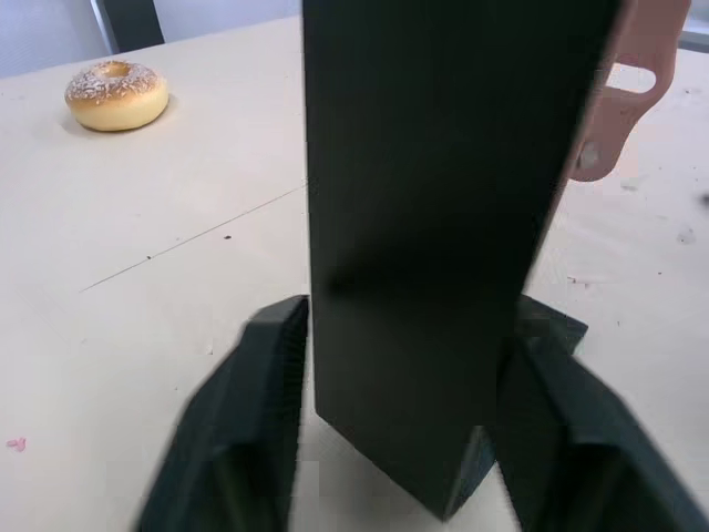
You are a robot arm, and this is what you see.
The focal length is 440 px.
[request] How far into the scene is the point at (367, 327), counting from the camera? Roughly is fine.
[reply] The camera sees the point at (367, 327) at a depth of 0.10 m.
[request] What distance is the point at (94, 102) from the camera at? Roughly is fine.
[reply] The point at (94, 102) lies at roughly 0.36 m from the camera.
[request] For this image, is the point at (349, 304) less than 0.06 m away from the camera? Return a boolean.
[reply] false
